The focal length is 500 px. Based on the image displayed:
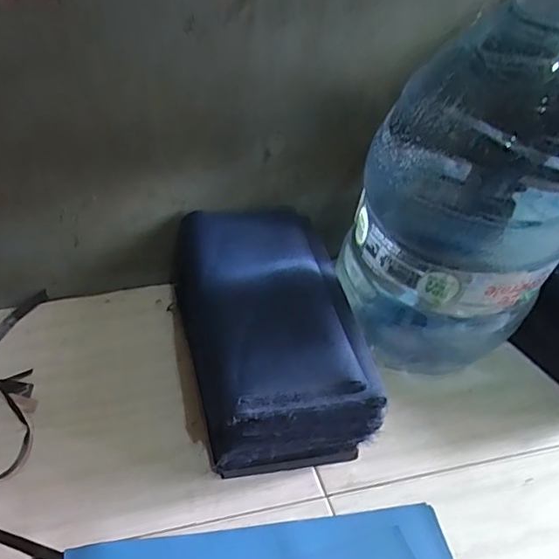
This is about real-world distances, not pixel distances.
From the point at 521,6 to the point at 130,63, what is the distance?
0.35 metres

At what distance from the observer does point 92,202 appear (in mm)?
656

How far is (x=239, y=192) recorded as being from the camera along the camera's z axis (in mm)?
716

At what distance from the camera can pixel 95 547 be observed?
42.2 cm

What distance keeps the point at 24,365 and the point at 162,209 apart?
0.29 metres

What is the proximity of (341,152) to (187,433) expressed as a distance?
0.42 meters

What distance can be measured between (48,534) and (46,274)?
14.75 inches

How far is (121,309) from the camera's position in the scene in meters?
0.74

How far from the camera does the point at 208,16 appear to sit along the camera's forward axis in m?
0.57

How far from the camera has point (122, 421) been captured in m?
0.60

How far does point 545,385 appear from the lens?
0.74 metres

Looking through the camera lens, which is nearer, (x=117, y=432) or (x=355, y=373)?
(x=355, y=373)

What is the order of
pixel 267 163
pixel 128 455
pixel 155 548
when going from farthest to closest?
pixel 267 163 → pixel 128 455 → pixel 155 548

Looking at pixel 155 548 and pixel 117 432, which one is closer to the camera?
pixel 155 548

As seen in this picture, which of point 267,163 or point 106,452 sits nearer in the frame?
point 106,452

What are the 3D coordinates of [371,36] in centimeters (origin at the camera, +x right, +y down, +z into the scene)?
(9.1, -26.1, 64.9)

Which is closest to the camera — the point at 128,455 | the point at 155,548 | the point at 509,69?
the point at 155,548

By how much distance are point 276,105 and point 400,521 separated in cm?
49.5

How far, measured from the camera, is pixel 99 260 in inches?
28.33

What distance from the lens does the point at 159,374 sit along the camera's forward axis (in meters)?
0.66

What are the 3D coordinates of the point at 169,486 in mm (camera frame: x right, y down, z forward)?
(-129, 241, 539)

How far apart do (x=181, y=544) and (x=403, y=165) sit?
1.420ft

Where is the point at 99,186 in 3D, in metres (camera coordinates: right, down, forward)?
(-0.236, -0.117, 0.645)
